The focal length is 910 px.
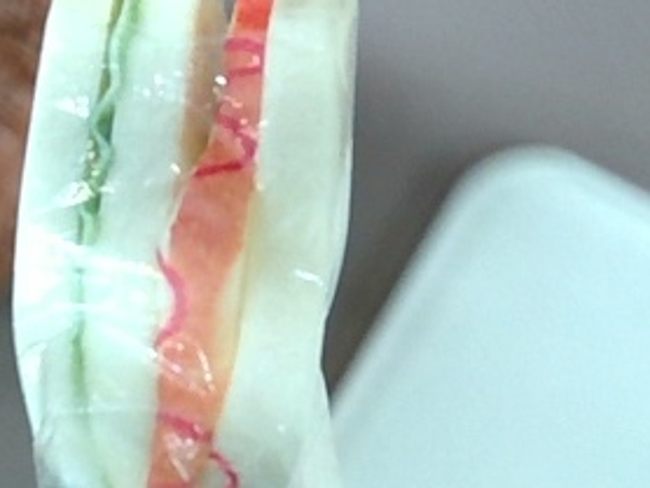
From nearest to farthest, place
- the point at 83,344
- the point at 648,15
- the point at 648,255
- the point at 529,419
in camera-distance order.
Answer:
the point at 83,344, the point at 648,15, the point at 648,255, the point at 529,419

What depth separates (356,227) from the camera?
350mm

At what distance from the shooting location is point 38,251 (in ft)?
0.383

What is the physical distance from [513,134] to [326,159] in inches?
9.01

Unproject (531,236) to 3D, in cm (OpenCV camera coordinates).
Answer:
(7.7, -0.3, 35.0)

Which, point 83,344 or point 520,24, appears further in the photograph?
point 520,24

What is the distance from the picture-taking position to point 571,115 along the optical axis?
0.336 metres

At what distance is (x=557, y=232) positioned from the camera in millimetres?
350

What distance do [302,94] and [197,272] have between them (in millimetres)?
28

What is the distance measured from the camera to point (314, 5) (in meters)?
0.126

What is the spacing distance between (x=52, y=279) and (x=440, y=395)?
0.276 metres

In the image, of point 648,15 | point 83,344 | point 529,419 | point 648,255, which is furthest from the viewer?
point 529,419

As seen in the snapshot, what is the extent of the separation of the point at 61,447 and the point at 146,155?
0.039 metres

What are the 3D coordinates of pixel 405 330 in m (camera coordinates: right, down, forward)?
(0.031, 0.034, 0.364)

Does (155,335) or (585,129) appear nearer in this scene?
(155,335)

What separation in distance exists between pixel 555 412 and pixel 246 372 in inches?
11.17

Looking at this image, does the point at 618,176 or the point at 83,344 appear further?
the point at 618,176

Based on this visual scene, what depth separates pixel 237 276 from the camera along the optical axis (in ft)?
0.386

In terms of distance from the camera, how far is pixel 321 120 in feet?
0.400

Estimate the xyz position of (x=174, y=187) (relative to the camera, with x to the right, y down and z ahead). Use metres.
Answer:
(-0.020, -0.007, 0.118)

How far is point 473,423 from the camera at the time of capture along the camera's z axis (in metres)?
0.378

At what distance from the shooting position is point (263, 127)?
121 millimetres
